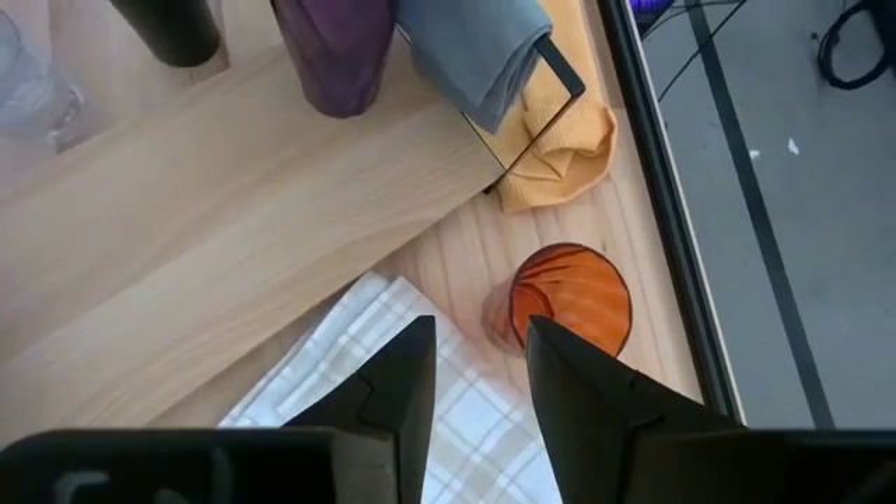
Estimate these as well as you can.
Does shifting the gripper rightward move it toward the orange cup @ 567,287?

Yes.

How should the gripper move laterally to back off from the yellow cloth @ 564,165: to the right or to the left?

left

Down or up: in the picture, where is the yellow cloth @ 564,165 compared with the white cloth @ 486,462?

up

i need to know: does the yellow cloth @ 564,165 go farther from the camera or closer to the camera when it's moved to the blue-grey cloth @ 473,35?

closer

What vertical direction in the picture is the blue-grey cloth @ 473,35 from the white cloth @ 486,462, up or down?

up

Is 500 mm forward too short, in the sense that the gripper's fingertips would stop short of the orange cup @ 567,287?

No.

